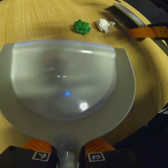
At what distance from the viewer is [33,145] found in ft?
0.239

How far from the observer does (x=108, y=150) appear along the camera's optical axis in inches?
3.02

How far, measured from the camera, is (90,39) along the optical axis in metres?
0.278

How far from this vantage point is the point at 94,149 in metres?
0.079

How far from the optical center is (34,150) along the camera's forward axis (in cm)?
6.1

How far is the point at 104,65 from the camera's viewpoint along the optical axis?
0.170 m

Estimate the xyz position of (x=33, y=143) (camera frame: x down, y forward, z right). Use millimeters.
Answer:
(77, 77, -54)

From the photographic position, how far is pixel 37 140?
8.4 cm

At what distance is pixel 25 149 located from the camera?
0.057 metres

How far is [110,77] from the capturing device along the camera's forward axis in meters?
0.170

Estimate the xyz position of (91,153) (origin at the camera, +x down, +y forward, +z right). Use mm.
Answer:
(74, 68, 11)
